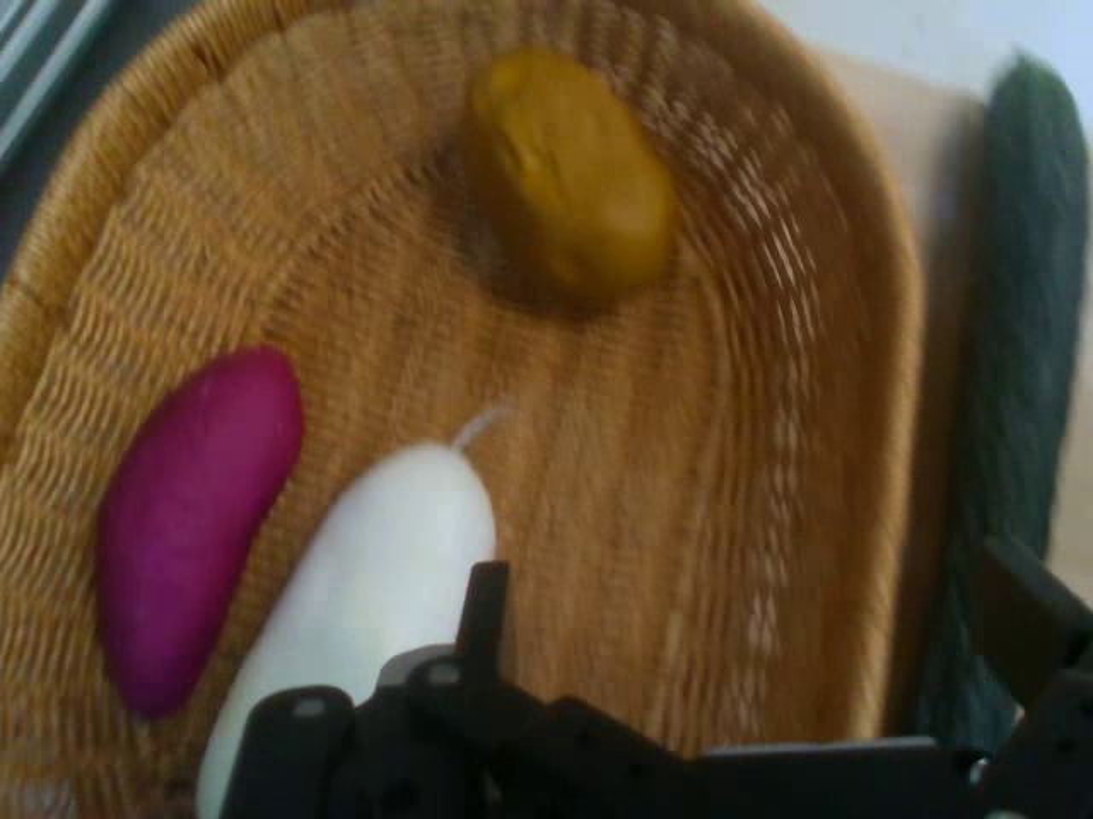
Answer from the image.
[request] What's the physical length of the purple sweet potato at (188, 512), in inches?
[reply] about 4.3in
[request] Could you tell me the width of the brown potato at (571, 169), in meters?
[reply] about 0.059m
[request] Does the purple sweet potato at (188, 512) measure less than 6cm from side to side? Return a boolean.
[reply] true
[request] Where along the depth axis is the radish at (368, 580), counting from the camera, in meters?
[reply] about 0.288m
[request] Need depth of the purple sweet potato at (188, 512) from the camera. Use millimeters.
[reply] about 306mm
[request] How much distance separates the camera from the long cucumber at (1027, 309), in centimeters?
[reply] about 33.8cm
